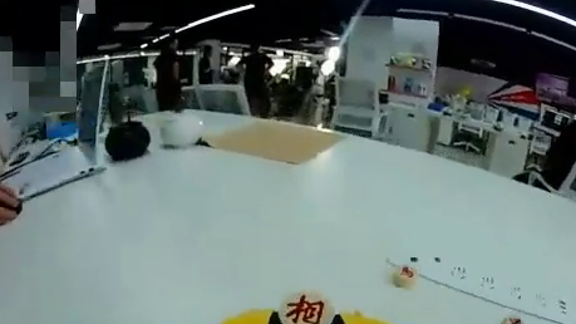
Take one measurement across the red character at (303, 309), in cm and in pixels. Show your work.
Physical size: about 1.5 cm
Edge pixels: (289, 305), (321, 315)
Size in pixels = sqrt((321 - 289)^2 + (315 - 305)^2) = 34 px
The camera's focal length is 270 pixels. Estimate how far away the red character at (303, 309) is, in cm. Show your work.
Depth = focal length * physical size / size in pixels = 270 * 1.5 / 34 = 11.9 cm
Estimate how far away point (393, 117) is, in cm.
282.9
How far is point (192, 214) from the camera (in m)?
0.378
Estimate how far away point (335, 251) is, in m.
0.320
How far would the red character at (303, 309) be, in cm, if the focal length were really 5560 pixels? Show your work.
Depth = focal length * physical size / size in pixels = 5560 * 1.5 / 34 = 245.3 cm
